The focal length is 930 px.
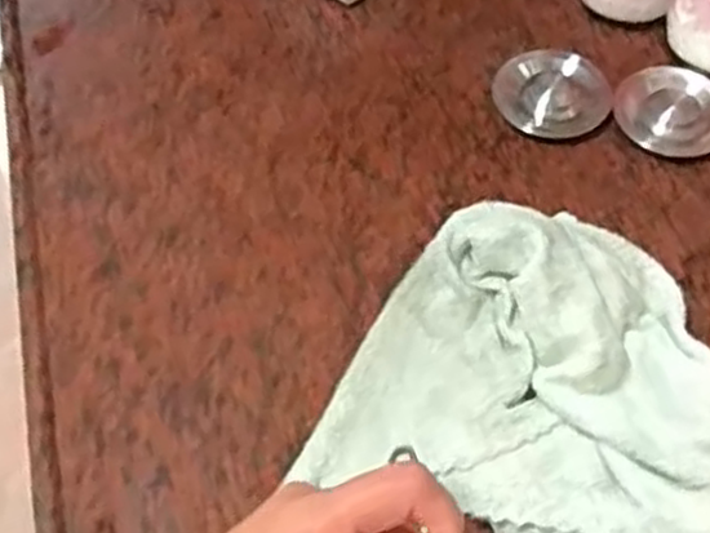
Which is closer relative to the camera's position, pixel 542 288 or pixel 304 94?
pixel 542 288

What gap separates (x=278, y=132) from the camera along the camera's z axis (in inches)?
26.01

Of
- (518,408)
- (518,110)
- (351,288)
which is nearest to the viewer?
(518,408)

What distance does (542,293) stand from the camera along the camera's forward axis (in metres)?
0.519

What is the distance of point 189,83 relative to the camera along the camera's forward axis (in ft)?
2.262

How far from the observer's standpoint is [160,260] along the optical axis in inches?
23.76

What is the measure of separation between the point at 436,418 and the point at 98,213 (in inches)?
10.51

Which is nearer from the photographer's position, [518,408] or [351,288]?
[518,408]

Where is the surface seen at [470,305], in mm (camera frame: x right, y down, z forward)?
(69, 22, 550)

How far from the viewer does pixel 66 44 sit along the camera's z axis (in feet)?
2.381

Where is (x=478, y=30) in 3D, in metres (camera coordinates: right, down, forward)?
(0.097, -0.186, 0.715)

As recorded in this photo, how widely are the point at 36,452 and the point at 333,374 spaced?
0.535ft

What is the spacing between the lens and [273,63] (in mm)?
699

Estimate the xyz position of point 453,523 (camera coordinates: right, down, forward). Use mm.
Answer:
(37, 93, 349)

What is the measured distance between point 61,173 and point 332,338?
23.1 cm

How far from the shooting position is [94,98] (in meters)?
0.693

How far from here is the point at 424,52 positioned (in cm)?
70.7

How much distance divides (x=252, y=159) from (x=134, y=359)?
0.529 ft

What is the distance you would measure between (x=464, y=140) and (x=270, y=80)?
0.505 ft

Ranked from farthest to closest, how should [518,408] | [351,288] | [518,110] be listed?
[518,110] > [351,288] > [518,408]

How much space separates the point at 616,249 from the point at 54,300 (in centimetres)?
34.2

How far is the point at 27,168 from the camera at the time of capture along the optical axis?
655 millimetres
